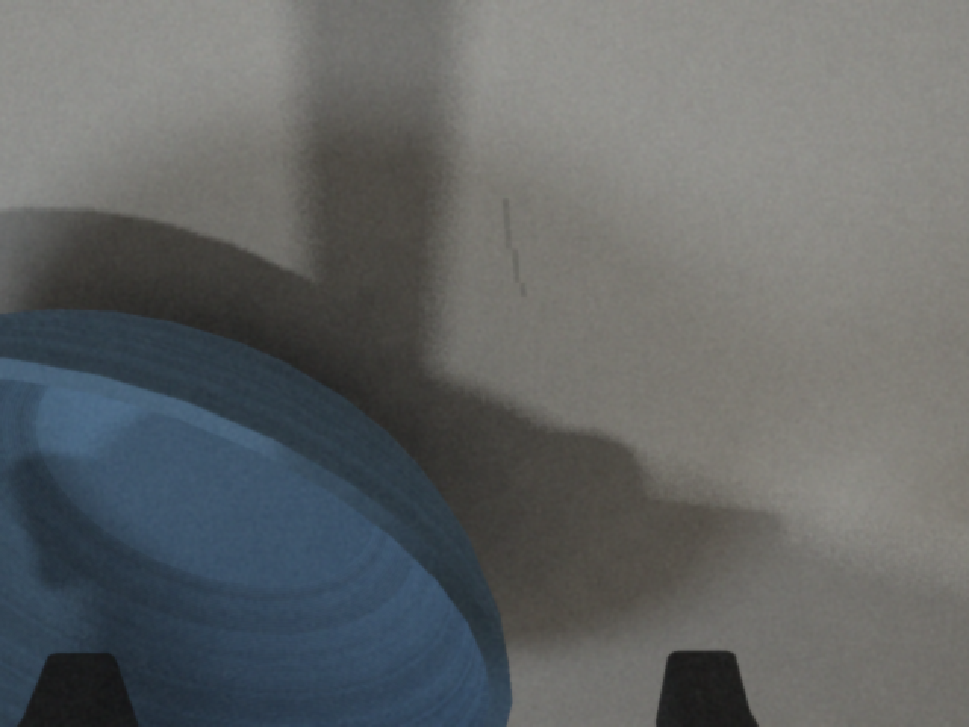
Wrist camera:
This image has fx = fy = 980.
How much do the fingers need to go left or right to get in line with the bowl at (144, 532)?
4.6 cm to the left.

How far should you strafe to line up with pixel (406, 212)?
0.2 cm to the right.

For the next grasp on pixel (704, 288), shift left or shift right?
Right.

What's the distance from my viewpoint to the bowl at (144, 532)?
Roughly 16.8 cm.

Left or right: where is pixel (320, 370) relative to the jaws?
Left.

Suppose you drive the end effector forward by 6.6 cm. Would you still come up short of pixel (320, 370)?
No.

